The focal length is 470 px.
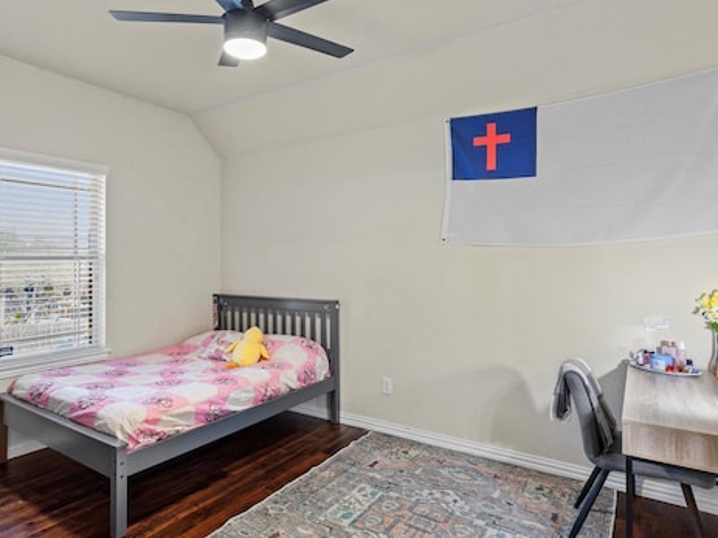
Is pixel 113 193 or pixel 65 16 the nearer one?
pixel 65 16

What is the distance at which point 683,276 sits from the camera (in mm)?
2798

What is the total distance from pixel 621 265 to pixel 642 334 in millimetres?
403

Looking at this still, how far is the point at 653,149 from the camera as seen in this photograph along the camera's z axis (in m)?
2.83

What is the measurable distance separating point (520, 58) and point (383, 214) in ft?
4.51

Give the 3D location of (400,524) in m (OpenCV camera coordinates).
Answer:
(0.20, 1.28, 2.39)

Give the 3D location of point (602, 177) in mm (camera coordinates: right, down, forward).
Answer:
(1417, -541, 2959)

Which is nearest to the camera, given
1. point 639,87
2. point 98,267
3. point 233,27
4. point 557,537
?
point 233,27

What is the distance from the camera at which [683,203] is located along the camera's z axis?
2.77 metres

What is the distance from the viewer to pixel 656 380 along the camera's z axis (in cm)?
236

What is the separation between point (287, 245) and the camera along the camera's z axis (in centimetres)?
417

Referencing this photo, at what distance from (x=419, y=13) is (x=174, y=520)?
2.97 m

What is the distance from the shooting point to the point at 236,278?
450 centimetres

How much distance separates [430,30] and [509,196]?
1156 millimetres

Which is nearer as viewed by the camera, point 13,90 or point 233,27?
point 233,27

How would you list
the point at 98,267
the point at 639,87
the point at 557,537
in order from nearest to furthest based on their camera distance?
the point at 557,537, the point at 639,87, the point at 98,267

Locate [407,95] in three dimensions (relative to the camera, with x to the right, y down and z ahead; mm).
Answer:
(325, -1229, 3378)

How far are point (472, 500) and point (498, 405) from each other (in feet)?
2.47

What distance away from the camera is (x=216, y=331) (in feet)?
14.0

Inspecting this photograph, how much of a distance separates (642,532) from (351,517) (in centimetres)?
143

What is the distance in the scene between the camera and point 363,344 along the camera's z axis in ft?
12.5

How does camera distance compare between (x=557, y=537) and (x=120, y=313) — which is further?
(x=120, y=313)

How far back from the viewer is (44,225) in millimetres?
3129
